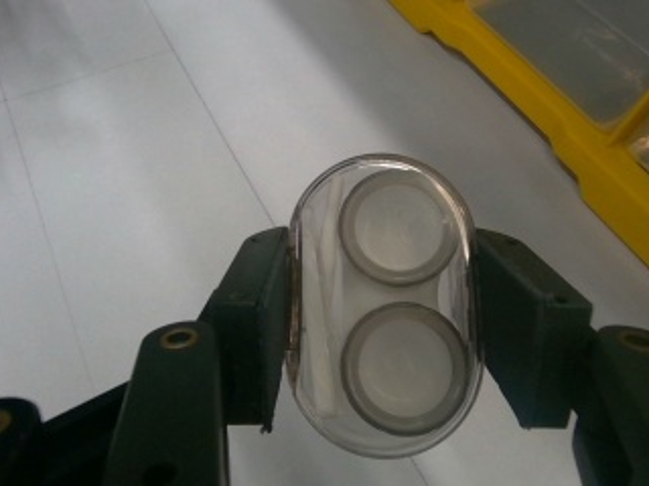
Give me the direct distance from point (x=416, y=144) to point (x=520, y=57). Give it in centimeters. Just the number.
7.0
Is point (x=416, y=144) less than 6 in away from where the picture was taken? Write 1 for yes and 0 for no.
0
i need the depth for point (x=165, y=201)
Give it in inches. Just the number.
8.4
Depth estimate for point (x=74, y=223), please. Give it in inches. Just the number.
8.1
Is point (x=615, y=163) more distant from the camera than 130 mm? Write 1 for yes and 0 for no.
1
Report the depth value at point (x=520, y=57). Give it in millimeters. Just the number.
225
